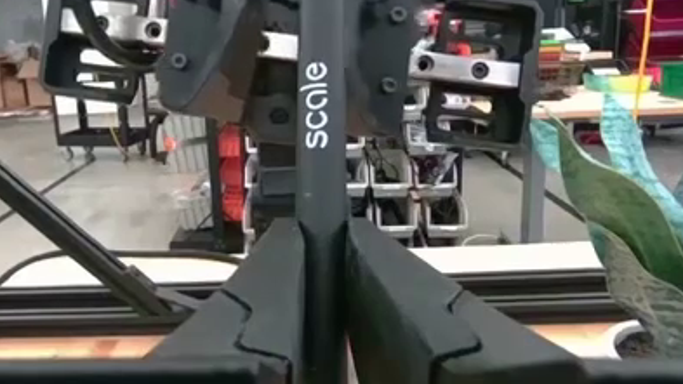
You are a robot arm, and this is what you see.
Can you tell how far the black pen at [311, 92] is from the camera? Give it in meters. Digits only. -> 0.119
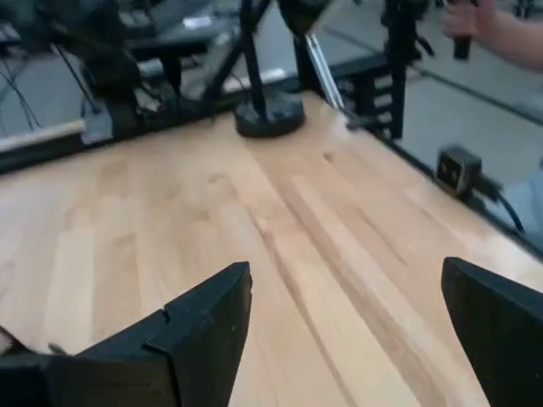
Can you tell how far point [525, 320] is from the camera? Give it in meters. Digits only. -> 0.065
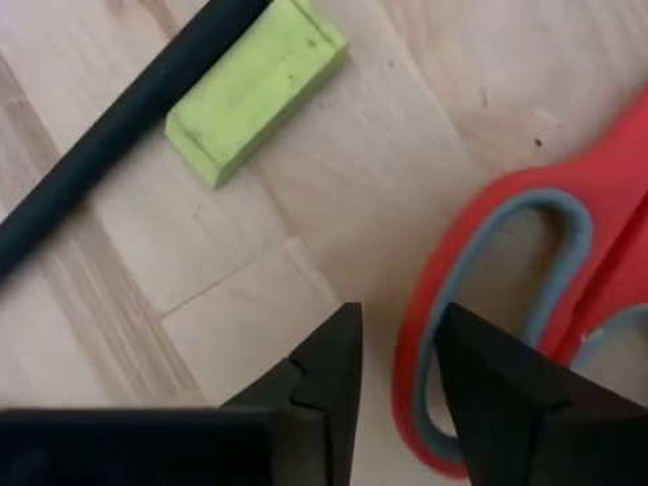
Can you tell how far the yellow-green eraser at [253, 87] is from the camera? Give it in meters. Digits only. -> 0.108
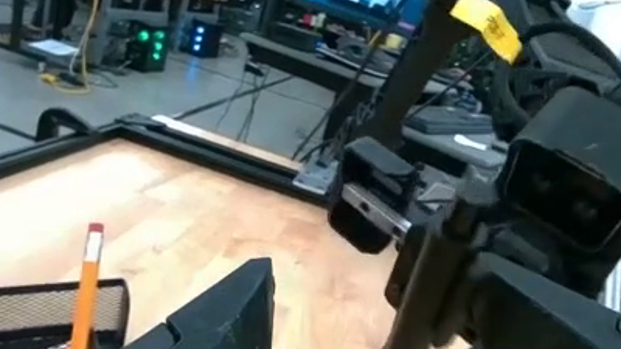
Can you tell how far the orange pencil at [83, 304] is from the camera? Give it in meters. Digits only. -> 0.234
